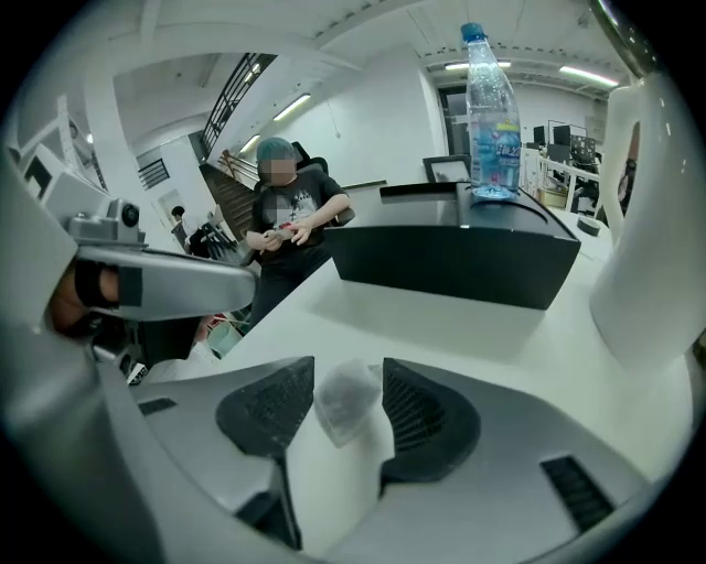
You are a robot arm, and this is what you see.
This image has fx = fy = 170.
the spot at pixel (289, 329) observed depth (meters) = 0.188
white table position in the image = (440, 331)
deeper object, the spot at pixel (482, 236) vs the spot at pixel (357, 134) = spot at pixel (357, 134)
